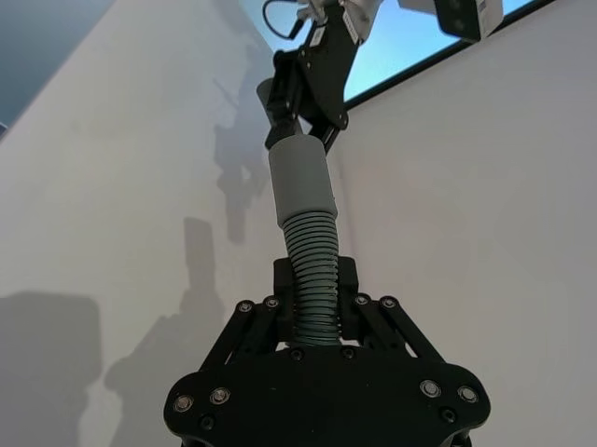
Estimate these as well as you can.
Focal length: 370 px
Which object, the spot at column 86, row 98 or the spot at column 556, row 194, has more distance to the camera?
(A) the spot at column 86, row 98
(B) the spot at column 556, row 194
B
Which has the larger depth value, the spot at column 366, row 141 or the spot at column 130, row 209?
(A) the spot at column 366, row 141
(B) the spot at column 130, row 209
A
How far is the spot at column 86, row 234 from me, looking through this camera?
(A) 2 inches
(B) 10 inches
(C) 20 inches
(D) 5 inches
B
